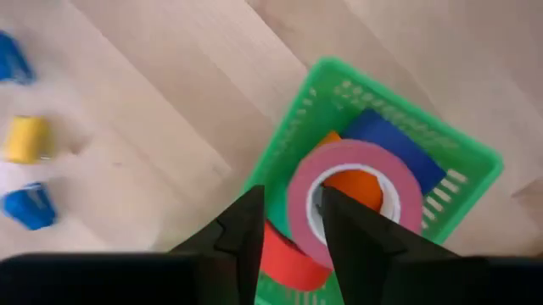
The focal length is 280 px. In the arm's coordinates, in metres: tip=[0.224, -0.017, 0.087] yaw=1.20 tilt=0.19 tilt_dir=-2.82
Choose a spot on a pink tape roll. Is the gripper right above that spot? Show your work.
Pink tape roll: pixel (356, 157)
Where the gripper would land: (300, 157)
Error right in the image ~ 0.026 m
Error up in the image ~ 0.012 m
Image right, in the arm's axes = (cos(yaw), sin(yaw)) = (cos(1.20), sin(1.20)) = (0.362, 0.932)
Image up, in the arm's axes = (-sin(yaw), cos(yaw)) = (-0.932, 0.362)
Move = error right * image right + error up * image up = 0.026 * (0.362, 0.932) + 0.012 * (-0.932, 0.362) = (-0.002, 0.029) m
Goal = tip + move = (0.224, -0.017) + (-0.002, 0.029) = (0.222, 0.012) m
Length of the move = sqrt((-0.002)**2 + 0.029**2) = 0.029 m
Lined up (within 0.02 m)? 0.029 >= 0.02, so no
